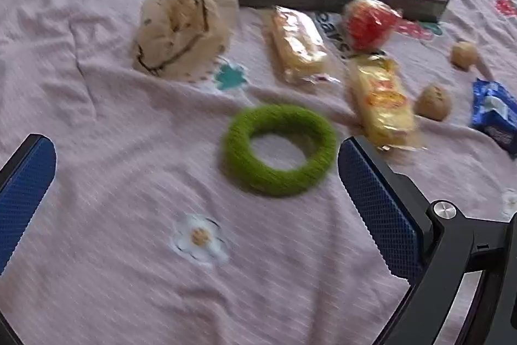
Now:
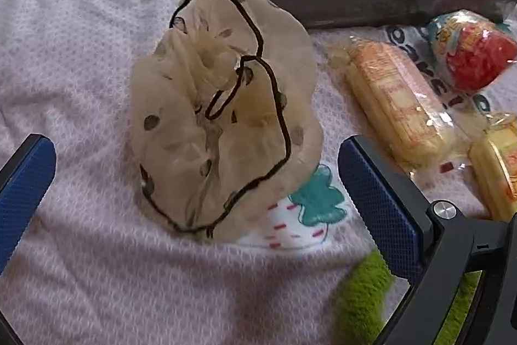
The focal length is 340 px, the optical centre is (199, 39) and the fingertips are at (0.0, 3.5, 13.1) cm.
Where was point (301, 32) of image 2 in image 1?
out of view
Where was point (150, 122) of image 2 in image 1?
[146, 22]
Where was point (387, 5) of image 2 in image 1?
out of view
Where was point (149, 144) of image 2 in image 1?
[144, 33]
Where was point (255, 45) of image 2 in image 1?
out of view
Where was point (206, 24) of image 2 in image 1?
out of view
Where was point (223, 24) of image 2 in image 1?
out of view
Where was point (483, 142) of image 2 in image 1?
[356, 70]
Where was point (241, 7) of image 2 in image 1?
out of view
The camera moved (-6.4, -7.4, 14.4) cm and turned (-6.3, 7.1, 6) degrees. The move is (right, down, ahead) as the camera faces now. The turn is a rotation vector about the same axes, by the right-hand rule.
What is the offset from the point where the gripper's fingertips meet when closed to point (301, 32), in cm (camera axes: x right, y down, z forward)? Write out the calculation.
Match in image 1: out of view, so can't triangulate
Depth by eye ≈ 15.2 cm
Right of the camera = (x - centre x) · depth / focal length = (301 - 199) · 15.2 / 340 = 4.6 cm
Down from the camera = (y - centre y) · depth / focal length = (32 - 39) · 15.2 / 340 = -0.3 cm
From the fingertips = (right, down, depth) - fingertips = (4.6, -0.3, 15.2) - (0.0, 3.5, 13.1) = (4.6, -3.8, 2.1) cm
Between the fingers? no
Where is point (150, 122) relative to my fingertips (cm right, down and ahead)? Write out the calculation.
Match in image 1: (146, 22)
Lens distortion: small
With the camera's turn undone = (146, 22) rotated by (6.3, -7.1, -6) degrees = (97, -9)
Disparity in y = -9 - 122 = -131 px
Pixels from centre = -9 - 39 = -48 px
Depth = (focal length · move down - pixels from centre · move ahead) / disparity = (340 · (-7.4) - (-48) · 14.4) / (-131) = (-2516 - (-691.2)) / (-131) = -1824.8 / (-131) = 13.9 cm
Right of the camera = (x - centre x) · depth / focal length = (150 - 199) · 13.9 / 340 = -2.0 cm
Down from the camera = (y - centre y) · depth / focal length = (122 - 39) · 13.9 / 340 = 3.4 cm
From the fingertips = (right, down, depth) - fingertips = (-2.0, 3.4, 13.9) - (0.0, 3.5, 13.1) = (-2.0, -0.1, 0.8) cm
Between the fingers? maybe
